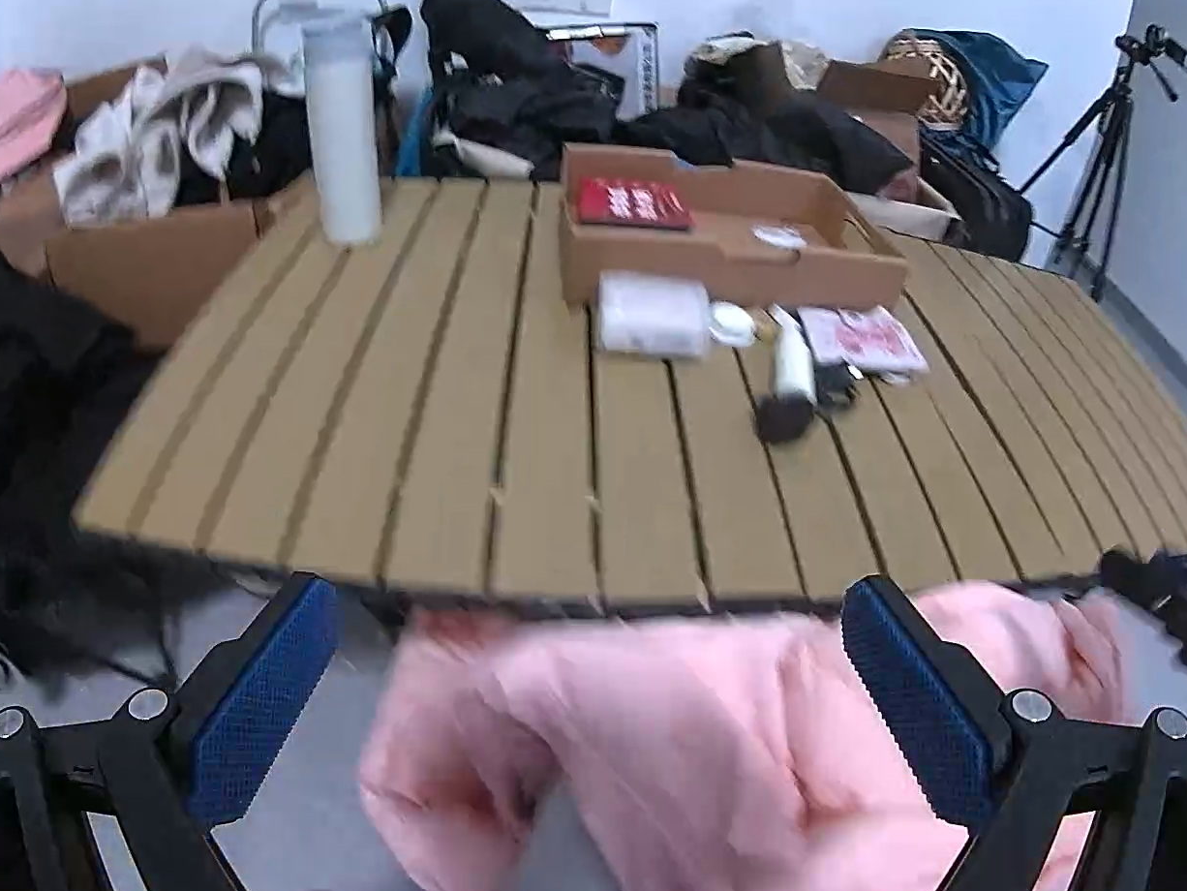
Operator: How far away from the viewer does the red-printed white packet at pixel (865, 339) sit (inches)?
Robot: 17.6in
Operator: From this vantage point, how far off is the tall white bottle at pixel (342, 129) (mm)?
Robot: 448mm
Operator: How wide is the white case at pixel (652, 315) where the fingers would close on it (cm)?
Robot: 8.3cm
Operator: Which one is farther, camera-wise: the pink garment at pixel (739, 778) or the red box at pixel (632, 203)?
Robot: The red box
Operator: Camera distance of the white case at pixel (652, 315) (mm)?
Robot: 417mm
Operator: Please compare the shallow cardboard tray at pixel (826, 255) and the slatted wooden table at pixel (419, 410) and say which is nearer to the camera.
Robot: The slatted wooden table
